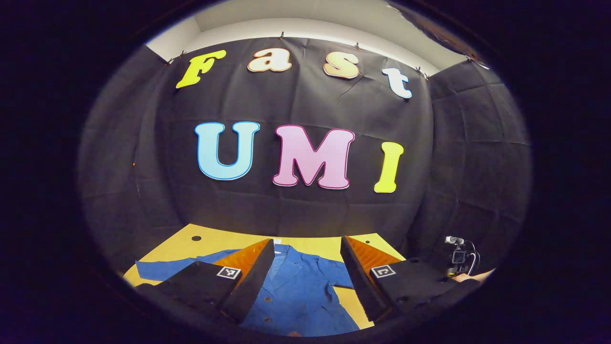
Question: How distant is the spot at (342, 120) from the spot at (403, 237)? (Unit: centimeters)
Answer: 99.1

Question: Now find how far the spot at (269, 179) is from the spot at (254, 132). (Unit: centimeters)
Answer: 26.6

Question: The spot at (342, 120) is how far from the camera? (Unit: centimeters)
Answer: 68.8

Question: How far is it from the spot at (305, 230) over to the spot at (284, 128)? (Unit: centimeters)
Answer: 59.2

